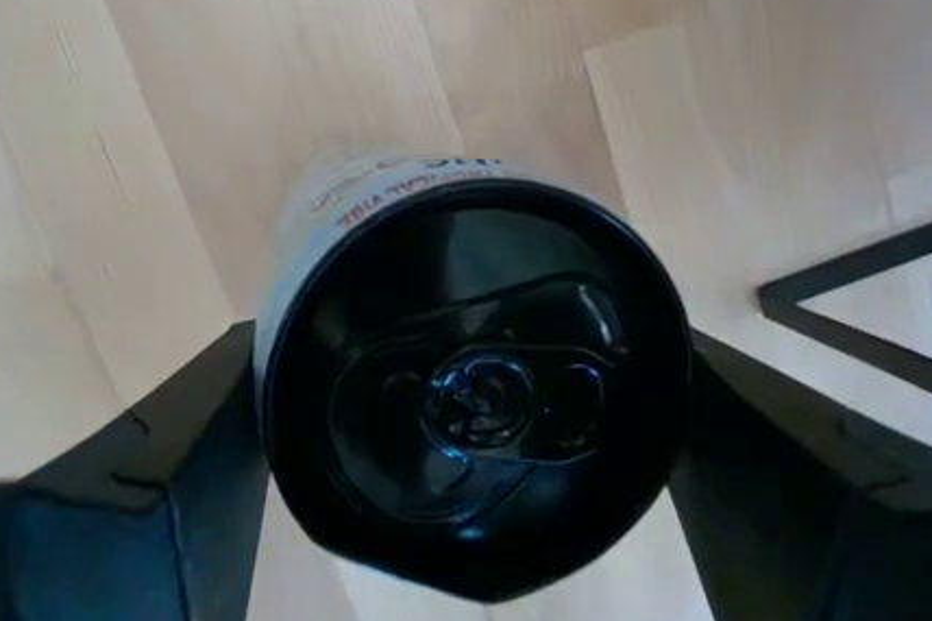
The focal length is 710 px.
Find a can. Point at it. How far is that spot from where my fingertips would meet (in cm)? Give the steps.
Where the fingertips would meet: pixel (462, 357), depth ≈ 10.9 cm
Can: pixel (475, 334), depth ≈ 8.6 cm
Ahead = object depth - fingertip depth = 8.6 - 10.9 = -2.3 cm
Right of the fingertips ≈ -0.1 cm
Down from the fingertips ≈ -0.7 cm
Straight-line distance = sqrt(ahead^2 + right^2 + down^2) = sqrt((-2.3)^2 + (-0.1)^2 + (-0.7)^2) = 2.4 cm
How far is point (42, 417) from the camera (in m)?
0.239
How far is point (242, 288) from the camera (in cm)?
23.7
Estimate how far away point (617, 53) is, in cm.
23.2
